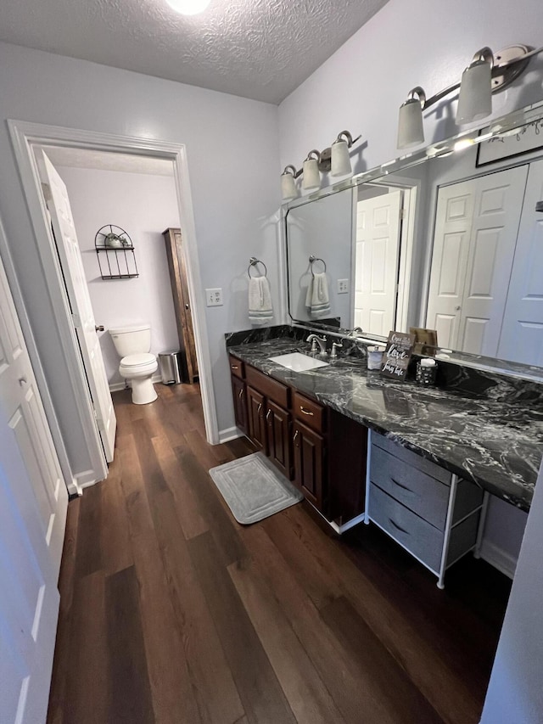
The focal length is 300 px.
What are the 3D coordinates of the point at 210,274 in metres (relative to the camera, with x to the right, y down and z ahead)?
(-0.44, -0.64, 2.21)

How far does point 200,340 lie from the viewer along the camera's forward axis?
2297 mm

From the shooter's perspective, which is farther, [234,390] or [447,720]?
[234,390]

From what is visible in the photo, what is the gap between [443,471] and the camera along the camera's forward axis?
3.98ft

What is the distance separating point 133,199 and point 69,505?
10.4 ft

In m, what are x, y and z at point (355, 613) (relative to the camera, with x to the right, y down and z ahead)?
(0.35, 1.04, 1.26)

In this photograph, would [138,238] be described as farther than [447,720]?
Yes

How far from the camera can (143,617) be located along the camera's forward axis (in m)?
1.28

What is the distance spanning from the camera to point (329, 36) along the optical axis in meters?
1.58

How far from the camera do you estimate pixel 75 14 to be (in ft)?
4.44

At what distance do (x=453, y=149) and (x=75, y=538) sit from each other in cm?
267

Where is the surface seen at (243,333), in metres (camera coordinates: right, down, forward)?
(-0.22, -0.23, 2.43)

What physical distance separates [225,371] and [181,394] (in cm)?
138

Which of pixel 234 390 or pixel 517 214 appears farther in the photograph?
pixel 234 390

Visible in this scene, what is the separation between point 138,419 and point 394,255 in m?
2.66

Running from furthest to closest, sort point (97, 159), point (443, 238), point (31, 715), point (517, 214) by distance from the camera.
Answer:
point (97, 159) → point (443, 238) → point (517, 214) → point (31, 715)

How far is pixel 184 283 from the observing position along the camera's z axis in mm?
3553

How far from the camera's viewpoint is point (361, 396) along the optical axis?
138cm

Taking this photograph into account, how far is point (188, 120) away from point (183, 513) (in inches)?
96.9

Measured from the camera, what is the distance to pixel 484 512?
4.46ft

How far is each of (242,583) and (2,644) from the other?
2.83ft

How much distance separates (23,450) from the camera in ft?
4.51

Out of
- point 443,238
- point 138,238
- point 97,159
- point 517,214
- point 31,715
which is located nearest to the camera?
point 31,715
